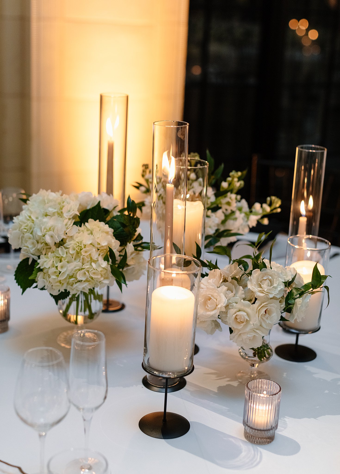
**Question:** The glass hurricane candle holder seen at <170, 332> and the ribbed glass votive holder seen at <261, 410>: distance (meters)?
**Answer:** The glass hurricane candle holder seen at <170, 332> and the ribbed glass votive holder seen at <261, 410> are 0.203 meters apart.

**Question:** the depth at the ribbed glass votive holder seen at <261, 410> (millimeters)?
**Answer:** In this image, the depth of the ribbed glass votive holder seen at <261, 410> is roughly 1436 millimeters.

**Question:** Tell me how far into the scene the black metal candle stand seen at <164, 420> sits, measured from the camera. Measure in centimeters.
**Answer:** The distance from the camera to the black metal candle stand seen at <164, 420> is 147.3 centimeters.

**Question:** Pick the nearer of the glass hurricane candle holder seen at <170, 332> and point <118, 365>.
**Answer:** Between point <118, 365> and the glass hurricane candle holder seen at <170, 332>, the nearer to the camera turns out to be the glass hurricane candle holder seen at <170, 332>.

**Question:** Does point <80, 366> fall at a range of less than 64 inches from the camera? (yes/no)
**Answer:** Yes.

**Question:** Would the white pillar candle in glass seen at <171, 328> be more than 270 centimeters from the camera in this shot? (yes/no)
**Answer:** No.

